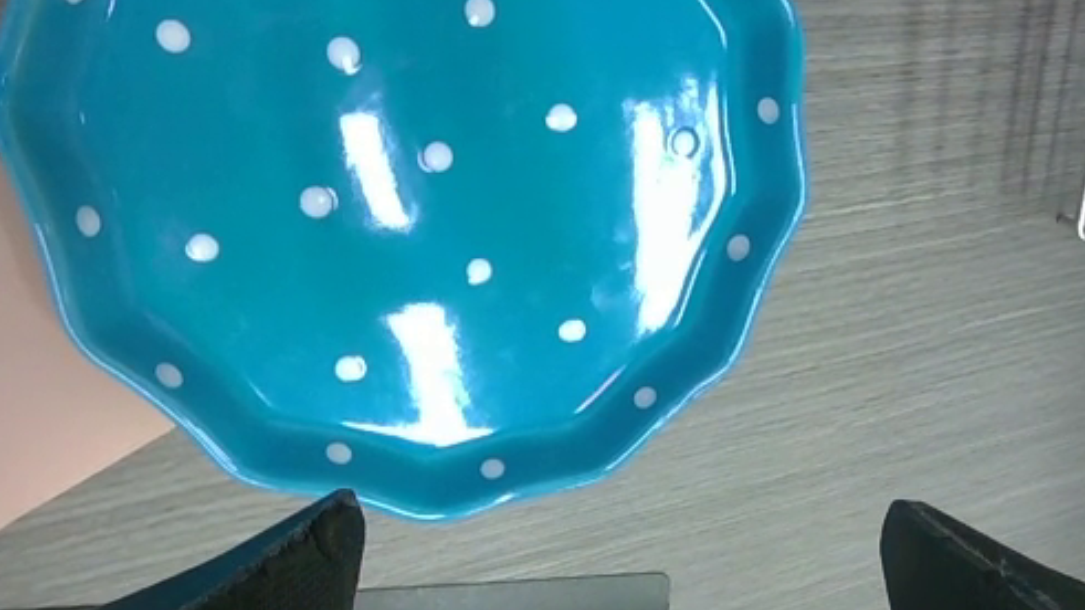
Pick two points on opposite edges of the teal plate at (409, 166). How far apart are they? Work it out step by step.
Real size ≈ 19.4 cm
Edges: (20, 193), (803, 193)
Size in pixels = 803 − 20 = 783 px
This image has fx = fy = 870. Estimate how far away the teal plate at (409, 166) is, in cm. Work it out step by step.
Depth = focal length × real size ÷ size in pixels = 870 × 19.4 ÷ 783 = 21.6 cm
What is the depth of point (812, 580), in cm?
34.6
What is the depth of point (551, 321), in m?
0.25
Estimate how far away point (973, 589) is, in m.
0.11
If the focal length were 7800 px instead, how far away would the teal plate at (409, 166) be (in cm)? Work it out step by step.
Depth = focal length × real size ÷ size in pixels = 7800 × 19.4 ÷ 783 = 193.3 cm
